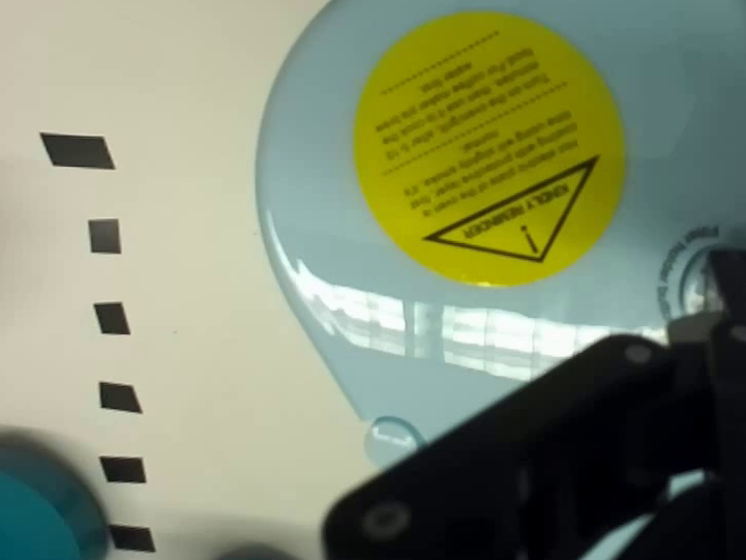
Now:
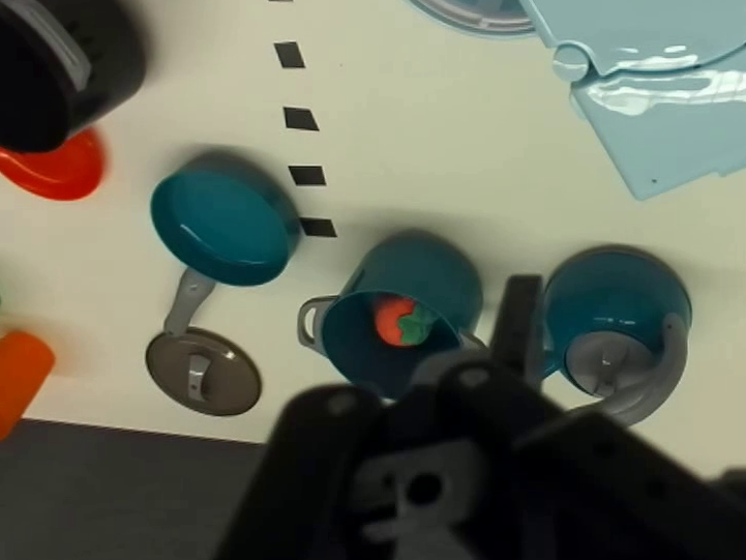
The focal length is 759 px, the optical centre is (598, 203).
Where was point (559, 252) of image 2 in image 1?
out of view
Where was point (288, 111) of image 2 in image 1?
[104, 387]
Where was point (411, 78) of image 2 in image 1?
[264, 354]
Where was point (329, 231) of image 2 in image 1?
[146, 543]
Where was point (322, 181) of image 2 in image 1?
[141, 478]
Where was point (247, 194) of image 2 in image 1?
[36, 494]
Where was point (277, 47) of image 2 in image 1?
[98, 307]
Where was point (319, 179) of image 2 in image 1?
[137, 475]
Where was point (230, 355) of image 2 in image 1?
out of view
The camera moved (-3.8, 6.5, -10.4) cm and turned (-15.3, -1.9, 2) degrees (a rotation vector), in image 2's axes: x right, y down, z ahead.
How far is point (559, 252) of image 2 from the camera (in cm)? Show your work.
Match in image 1: out of view, so can't triangulate
Depth ≈ 61.7 cm
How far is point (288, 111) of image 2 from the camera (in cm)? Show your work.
Match in image 1: (104, 387)
Lens distortion: small
With the camera's turn undone = (104, 387) rotated by (15.3, 1.9, -2) degrees = (156, 195)
Shift in x = 156 - 288 = -132 px
Pixels from centre = 156 - 598 = -442 px
Depth = (focal length * move right - pixels from centre * move ahead) / shift = (759 * (-3.8) - (-442) * (-10.4)) / (-132) = (-2884.2 - 4596.8) / (-132) = -7481 / (-132) = 56.7 cm
